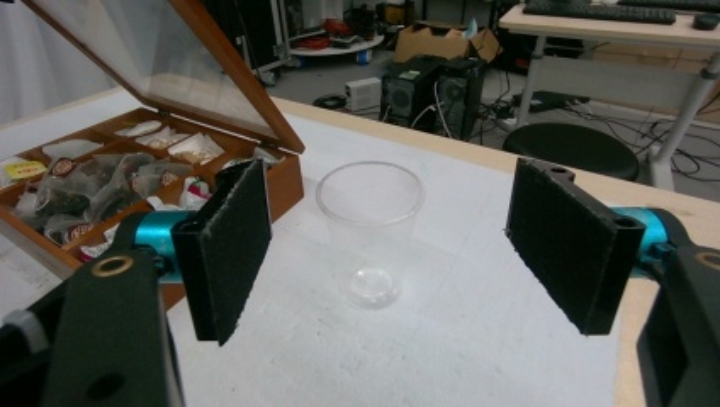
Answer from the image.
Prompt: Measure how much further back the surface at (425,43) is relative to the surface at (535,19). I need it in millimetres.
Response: 1256

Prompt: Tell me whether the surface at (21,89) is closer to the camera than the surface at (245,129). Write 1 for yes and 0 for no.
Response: 0

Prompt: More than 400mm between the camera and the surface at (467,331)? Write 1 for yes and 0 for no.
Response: 0

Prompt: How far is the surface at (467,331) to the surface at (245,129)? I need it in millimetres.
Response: 280

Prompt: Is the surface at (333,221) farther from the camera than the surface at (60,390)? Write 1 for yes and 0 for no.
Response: 1

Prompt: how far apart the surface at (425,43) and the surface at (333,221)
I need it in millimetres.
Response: 2539

